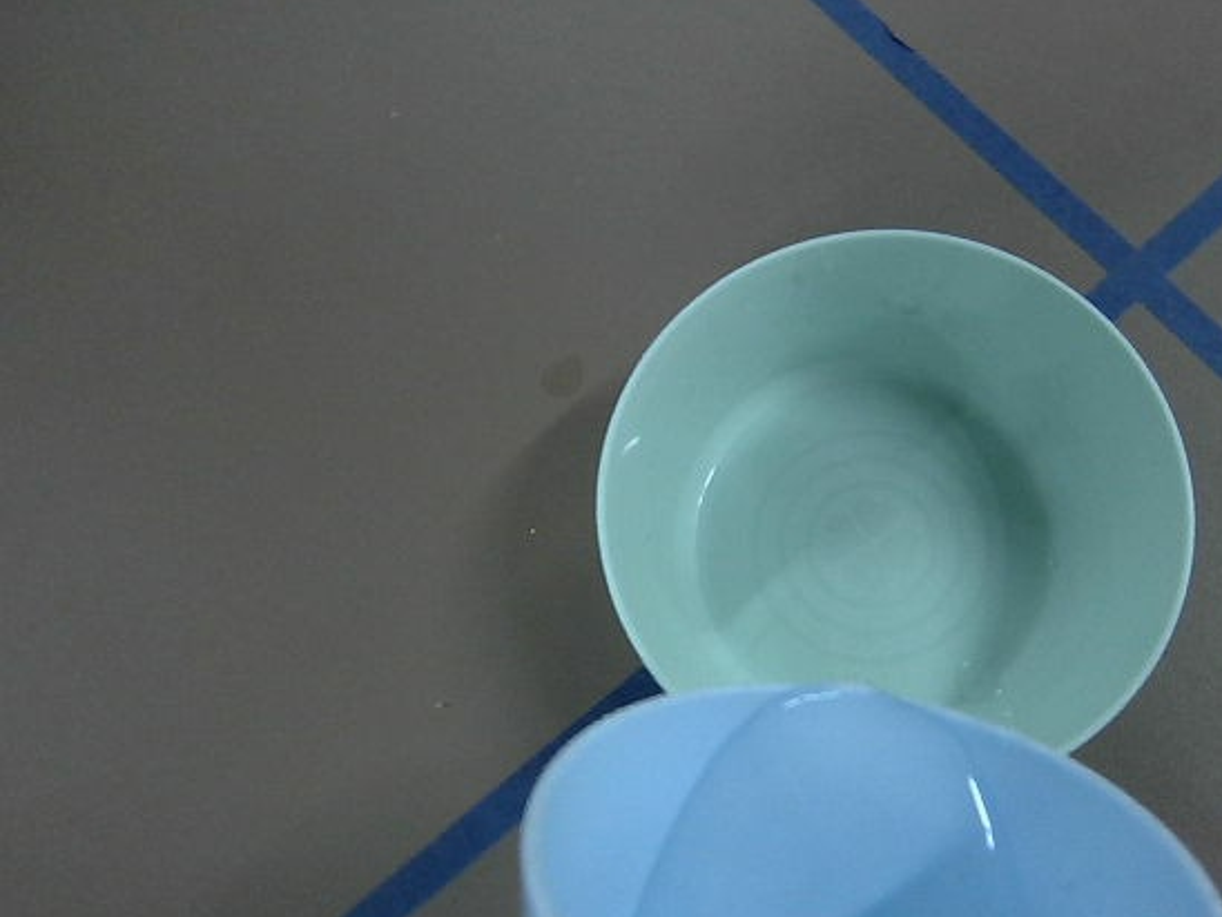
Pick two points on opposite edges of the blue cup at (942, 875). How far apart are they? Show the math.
Real size ≈ 8.6 cm
Endpoints: (522, 875), (1205, 875)
Size in the image = 1205 − 522 = 683 px
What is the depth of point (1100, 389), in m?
0.222
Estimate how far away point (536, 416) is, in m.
0.268
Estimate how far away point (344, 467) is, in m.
0.268
